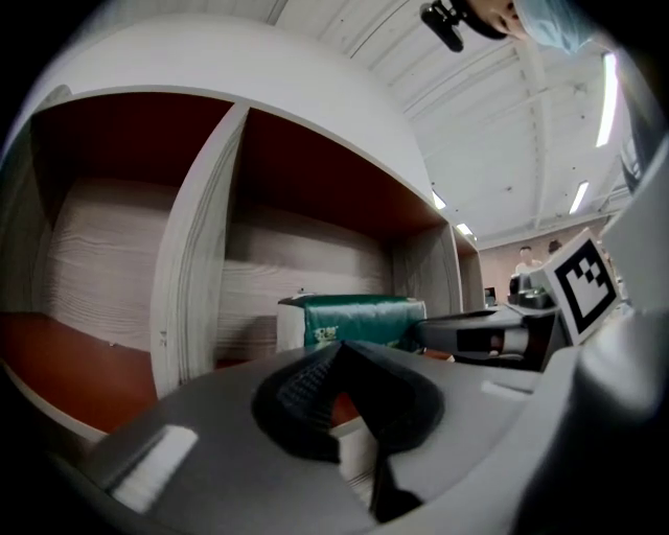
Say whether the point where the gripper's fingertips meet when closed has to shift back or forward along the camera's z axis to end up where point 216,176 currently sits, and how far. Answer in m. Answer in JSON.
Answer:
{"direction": "back", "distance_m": 0.040}

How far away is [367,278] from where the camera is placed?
28.2 cm

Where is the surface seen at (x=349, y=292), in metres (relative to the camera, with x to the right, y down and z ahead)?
(0.023, 0.044, 0.255)

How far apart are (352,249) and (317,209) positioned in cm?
9.6

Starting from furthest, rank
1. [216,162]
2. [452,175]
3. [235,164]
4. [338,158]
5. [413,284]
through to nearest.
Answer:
[452,175], [413,284], [338,158], [235,164], [216,162]

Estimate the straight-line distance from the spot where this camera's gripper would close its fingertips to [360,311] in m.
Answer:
0.02

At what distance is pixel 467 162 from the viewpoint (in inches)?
58.16

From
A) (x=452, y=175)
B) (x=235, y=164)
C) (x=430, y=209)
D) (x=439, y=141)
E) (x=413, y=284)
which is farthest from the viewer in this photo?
(x=452, y=175)

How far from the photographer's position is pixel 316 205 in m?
0.21

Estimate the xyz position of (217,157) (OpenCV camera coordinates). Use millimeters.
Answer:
(-62, -57, 61)

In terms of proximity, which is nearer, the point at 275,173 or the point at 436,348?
the point at 436,348

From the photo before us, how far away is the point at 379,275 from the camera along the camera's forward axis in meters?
0.30

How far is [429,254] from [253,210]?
28.8 cm

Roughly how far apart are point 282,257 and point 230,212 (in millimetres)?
86

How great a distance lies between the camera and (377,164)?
0.447ft

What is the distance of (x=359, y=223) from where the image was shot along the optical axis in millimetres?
253

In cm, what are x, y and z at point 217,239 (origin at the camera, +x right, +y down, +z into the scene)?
(-9.9, -2.2, 11.3)

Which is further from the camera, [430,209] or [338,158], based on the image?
[430,209]

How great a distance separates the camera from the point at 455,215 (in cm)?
266.6

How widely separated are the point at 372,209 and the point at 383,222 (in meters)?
0.04

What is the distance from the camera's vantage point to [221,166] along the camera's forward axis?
7.1cm

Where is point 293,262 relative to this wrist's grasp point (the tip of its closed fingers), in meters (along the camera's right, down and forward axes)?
(-0.067, -0.057, 0.103)

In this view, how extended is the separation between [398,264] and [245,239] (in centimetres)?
27.6

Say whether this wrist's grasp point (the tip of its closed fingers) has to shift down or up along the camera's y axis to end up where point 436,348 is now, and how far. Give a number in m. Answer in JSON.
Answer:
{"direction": "down", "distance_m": 0.020}

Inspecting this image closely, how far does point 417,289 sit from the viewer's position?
0.26 metres

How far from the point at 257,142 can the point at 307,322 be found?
0.495 feet

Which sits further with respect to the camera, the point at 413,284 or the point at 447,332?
the point at 413,284
